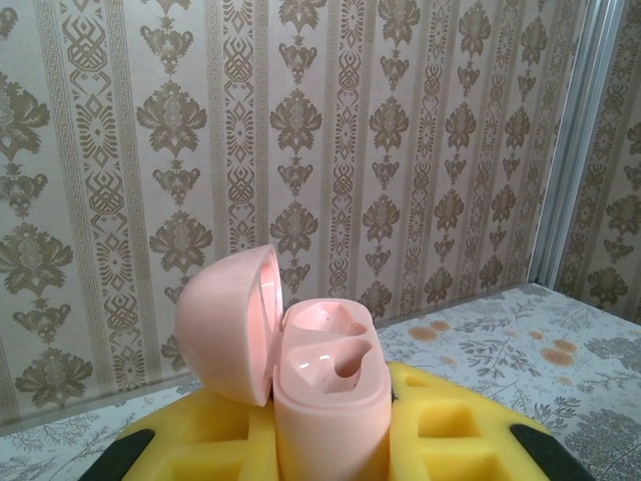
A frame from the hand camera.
**What's the z-distance of the rounded pink plastic charging case located at (331, 376) from the camera? No need to be exact.**
About 73 mm.

**Say how far the rounded pink plastic charging case located at (331, 376) is from the surface at (78, 76). No need to be exact.**
Best guess: 400 mm.

**How far away does the surface at (611, 367) sit from the point where this was shot? No need to be exact.**
Looks like 513 mm.

**The surface at (492, 54) is how far from the camera? No need to be exact.**
It's about 591 mm away.

**What's the distance from my viewpoint to the surface at (182, 173)? No need to be exact.**
Close to 422 mm.

